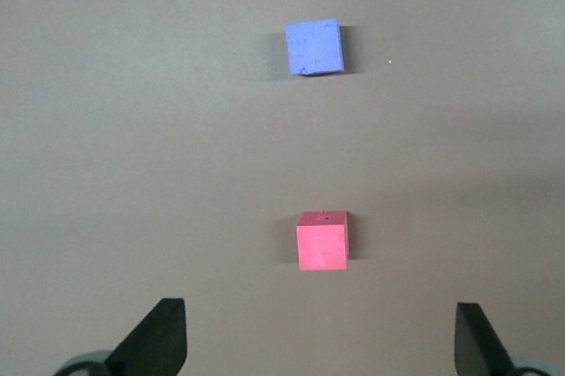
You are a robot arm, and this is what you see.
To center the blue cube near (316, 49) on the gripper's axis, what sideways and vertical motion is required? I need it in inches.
Left: 1.2 inches, up: 6.0 inches
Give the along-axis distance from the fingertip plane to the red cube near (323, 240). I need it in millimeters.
Approximately 403 millimeters
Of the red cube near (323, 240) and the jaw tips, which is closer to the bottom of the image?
The jaw tips
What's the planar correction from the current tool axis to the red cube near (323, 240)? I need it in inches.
Left: 0.9 inches, down: 3.1 inches
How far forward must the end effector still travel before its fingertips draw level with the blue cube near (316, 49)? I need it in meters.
Approximately 0.386 meters
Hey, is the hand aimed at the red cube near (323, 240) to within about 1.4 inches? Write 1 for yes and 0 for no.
0
